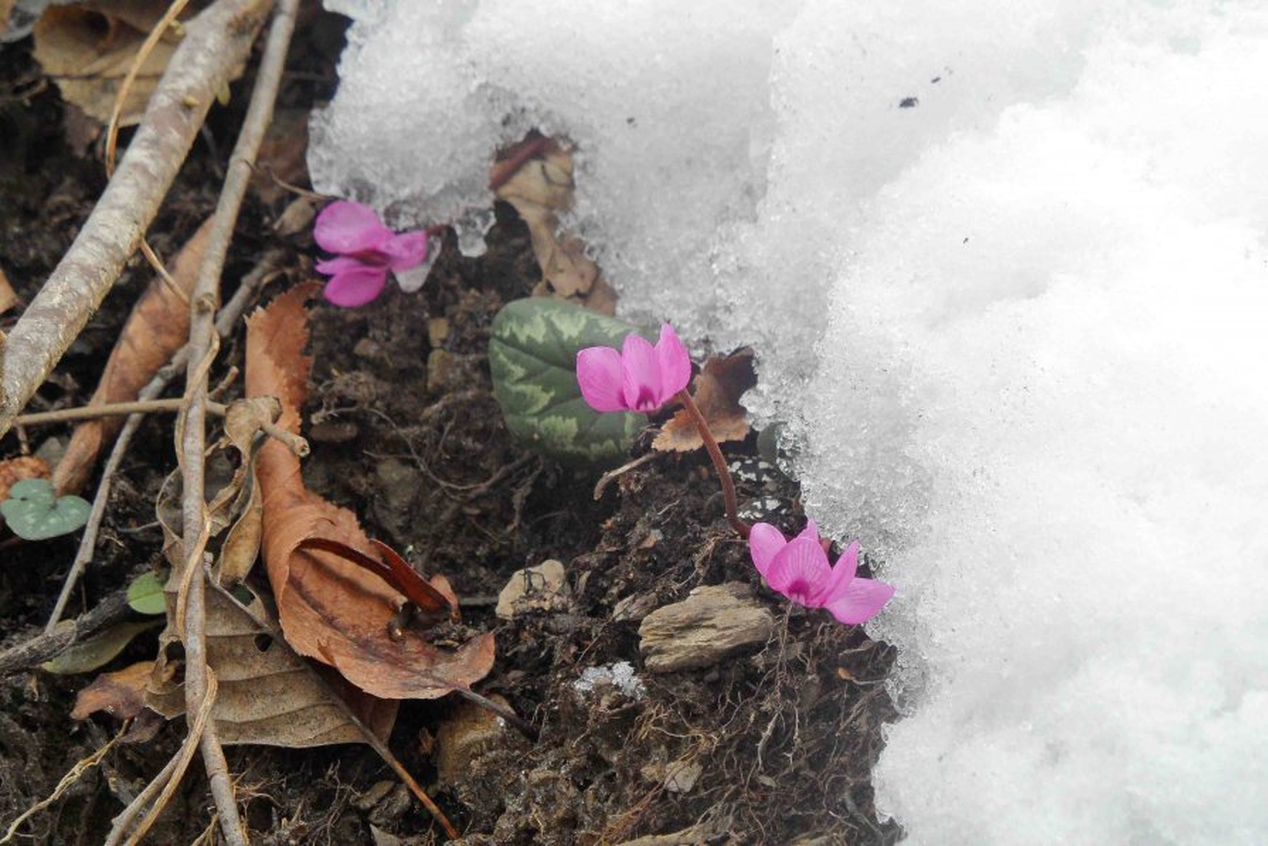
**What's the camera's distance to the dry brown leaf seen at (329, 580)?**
The camera is 31.6 cm from the dry brown leaf seen at (329, 580).

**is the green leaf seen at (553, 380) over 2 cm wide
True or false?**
True.

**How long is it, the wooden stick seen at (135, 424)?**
around 9.0 cm

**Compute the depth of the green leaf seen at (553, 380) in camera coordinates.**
Somewhere near 32.9 cm.

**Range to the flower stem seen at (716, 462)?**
Somewhere near 29.6 cm.

